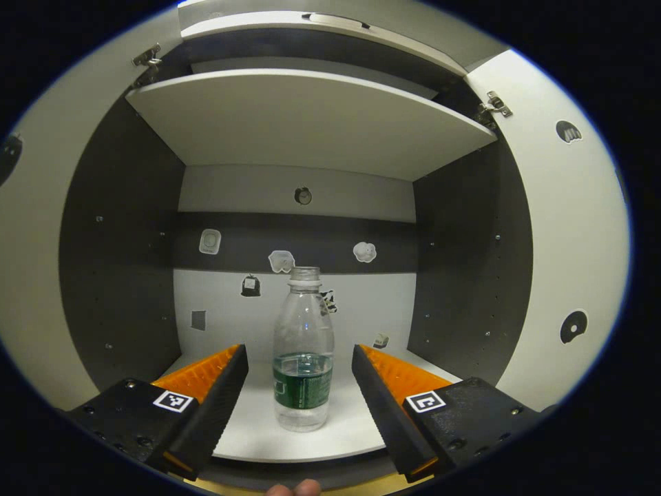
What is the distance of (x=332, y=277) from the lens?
1.300ft

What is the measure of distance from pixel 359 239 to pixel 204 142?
33.9 cm

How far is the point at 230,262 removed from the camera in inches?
13.71

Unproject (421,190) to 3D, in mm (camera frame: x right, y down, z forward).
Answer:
(203, -142, 440)

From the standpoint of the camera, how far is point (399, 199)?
452 mm

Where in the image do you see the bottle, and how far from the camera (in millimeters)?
(303, 351), 176 millimeters

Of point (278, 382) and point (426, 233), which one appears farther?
point (426, 233)

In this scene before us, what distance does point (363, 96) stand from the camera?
0.647 feet

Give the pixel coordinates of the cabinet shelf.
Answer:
(275, 434)

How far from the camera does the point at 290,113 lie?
23.1 centimetres

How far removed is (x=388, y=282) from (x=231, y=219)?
32.8 cm

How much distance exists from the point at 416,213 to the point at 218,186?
1.351 feet

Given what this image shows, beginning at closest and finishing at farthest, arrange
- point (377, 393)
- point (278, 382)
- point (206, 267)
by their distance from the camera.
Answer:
point (377, 393)
point (278, 382)
point (206, 267)

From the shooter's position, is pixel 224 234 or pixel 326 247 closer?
pixel 224 234

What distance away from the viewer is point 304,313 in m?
0.19

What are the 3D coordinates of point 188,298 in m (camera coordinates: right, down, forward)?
(-0.249, 0.103, 0.321)

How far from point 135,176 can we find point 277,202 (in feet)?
0.82

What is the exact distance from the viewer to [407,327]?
0.44 m

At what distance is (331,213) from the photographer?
0.41 meters
